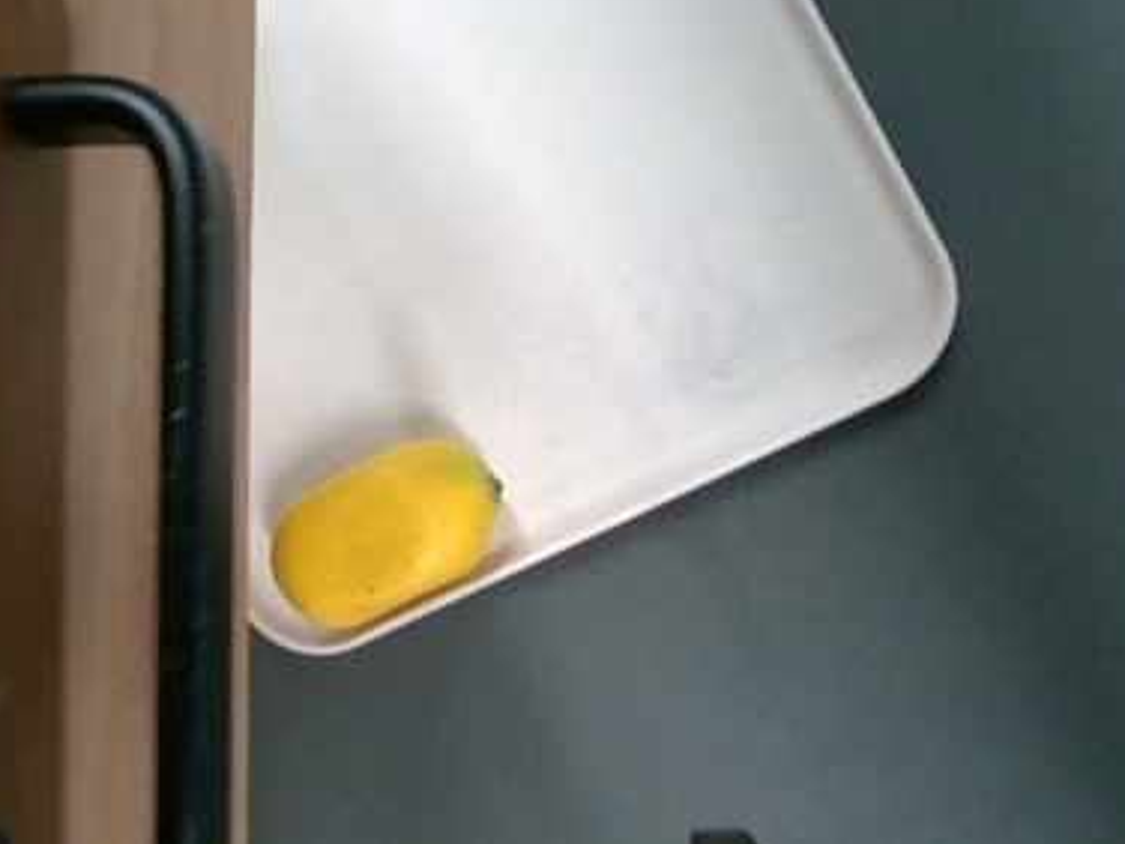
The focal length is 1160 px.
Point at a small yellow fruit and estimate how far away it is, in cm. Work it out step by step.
Position in the image: (384, 534)
Endpoints: (283, 591), (493, 477)
Span in the image = sqrt((493 - 283)^2 + (591 - 477)^2) = 239 px
Real span: about 8.0 cm
Distance from the camera = focal length * real span / span in the image = 1160 * 8.0 / 239 = 38.8 cm
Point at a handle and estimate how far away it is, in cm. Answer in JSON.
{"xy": [192, 638], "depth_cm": 14.4}
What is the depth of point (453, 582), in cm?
40.9
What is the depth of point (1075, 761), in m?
0.367
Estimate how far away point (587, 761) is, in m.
0.406
